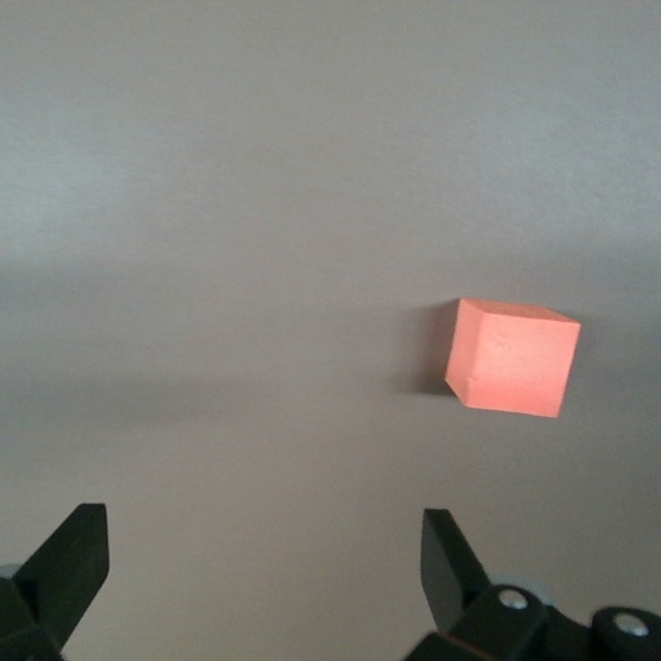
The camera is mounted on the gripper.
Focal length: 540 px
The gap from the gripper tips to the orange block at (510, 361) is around 0.22 m.
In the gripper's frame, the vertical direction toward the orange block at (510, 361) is up.
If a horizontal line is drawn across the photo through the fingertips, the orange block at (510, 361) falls above it.
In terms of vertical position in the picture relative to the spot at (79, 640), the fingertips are further up.
